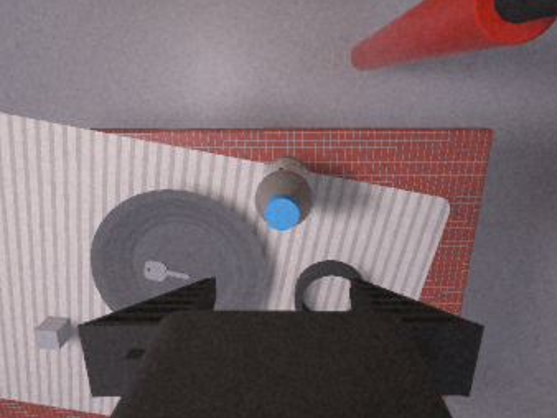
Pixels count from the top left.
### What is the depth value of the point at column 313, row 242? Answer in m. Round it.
0.45

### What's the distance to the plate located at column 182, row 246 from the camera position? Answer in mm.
462

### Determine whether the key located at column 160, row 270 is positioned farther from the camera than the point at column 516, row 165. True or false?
False.

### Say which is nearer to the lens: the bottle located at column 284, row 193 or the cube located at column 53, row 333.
bottle

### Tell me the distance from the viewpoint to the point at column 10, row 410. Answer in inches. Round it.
23

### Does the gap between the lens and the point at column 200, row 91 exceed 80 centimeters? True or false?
True.

